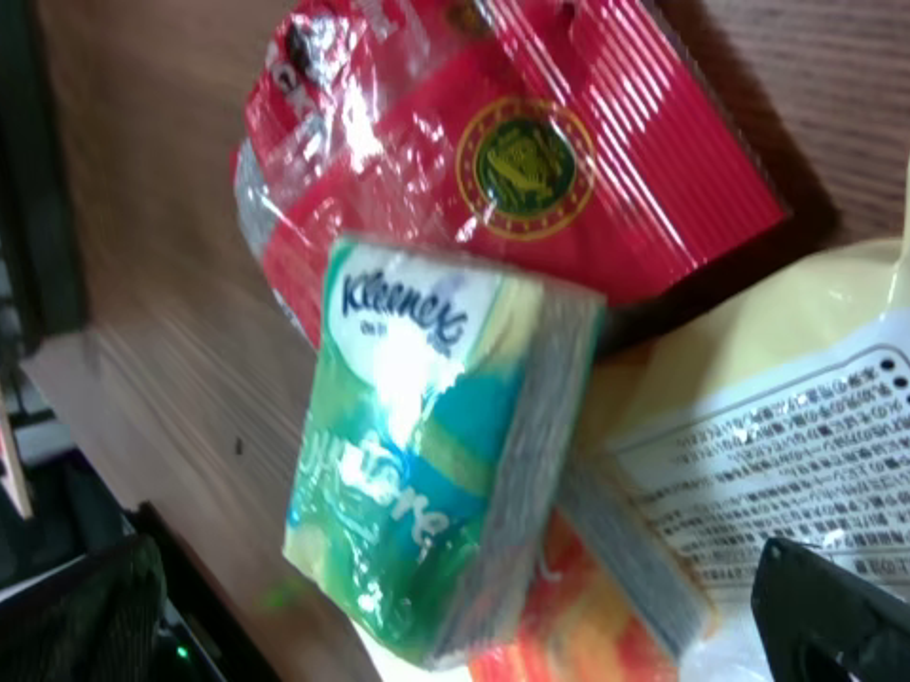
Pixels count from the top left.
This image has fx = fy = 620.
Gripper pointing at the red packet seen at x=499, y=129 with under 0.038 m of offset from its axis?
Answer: no
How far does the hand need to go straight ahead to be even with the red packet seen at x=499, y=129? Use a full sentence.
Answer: In the pointing direction, the distance still to close between the jaws and the red packet seen at x=499, y=129 is 2.4 in.
